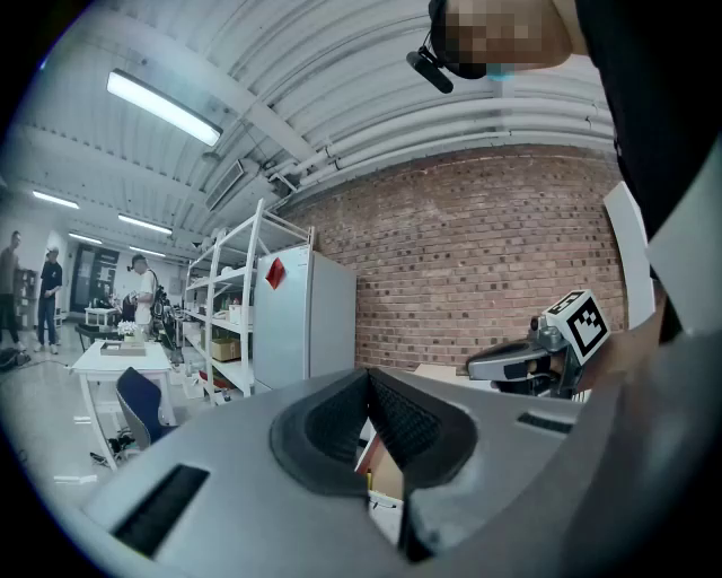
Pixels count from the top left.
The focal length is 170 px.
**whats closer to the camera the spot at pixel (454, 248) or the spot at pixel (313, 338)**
The spot at pixel (313, 338) sits closer.

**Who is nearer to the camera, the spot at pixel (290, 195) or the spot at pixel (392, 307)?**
The nearer one is the spot at pixel (392, 307).

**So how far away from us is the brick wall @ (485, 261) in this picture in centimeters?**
Its depth is about 99.5 centimeters.

